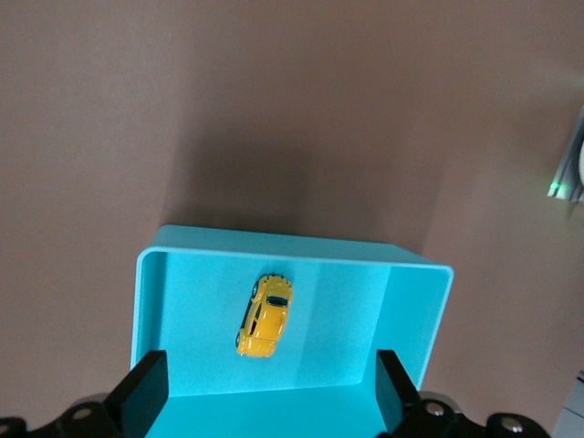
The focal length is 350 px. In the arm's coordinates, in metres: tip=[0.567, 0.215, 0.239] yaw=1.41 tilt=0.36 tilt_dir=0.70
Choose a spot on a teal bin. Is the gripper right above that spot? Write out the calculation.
Teal bin: pixel (368, 297)
Going straight down, the gripper lands at: (222, 212)
Offset right in the image ≈ 0.185 m
Offset up in the image ≈ -0.139 m
Image right, in the arm's axes = (cos(yaw), sin(yaw)) = (cos(1.41), sin(1.41)) = (0.160, 0.987)
Image up, in the arm's axes = (-sin(yaw), cos(yaw)) = (-0.987, 0.160)
Move = offset right × image right + offset up × image up = 0.185 × (0.160, 0.987) + (-0.139) × (-0.987, 0.160) = (0.167, 0.160) m
New position = tip + move = (0.567, 0.215) + (0.167, 0.160) = (0.734, 0.375) m
Length of the move = √(0.167² + 0.160²) = 0.231 m
Lined up (within 0.02 m)? 0.231 ≥ 0.02, so no
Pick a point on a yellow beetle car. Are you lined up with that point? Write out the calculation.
Yellow beetle car: pixel (266, 314)
Going straight down, the gripper lands at: (222, 212)
Offset right in the image ≈ 0.036 m
Offset up in the image ≈ -0.113 m
Image right, in the arm's axes = (cos(yaw), sin(yaw)) = (cos(1.41), sin(1.41)) = (0.160, 0.987)
Image up, in the arm's axes = (-sin(yaw), cos(yaw)) = (-0.987, 0.160)
Move = offset right × image right + offset up × image up = 0.036 × (0.160, 0.987) + (-0.113) × (-0.987, 0.160) = (0.117, 0.017) m
New position = tip + move = (0.567, 0.215) + (0.117, 0.017) = (0.684, 0.232) m
Length of the move = √(0.117² + 0.017²) = 0.118 m
Lined up (within 0.02 m)? 0.118 ≥ 0.02, so no
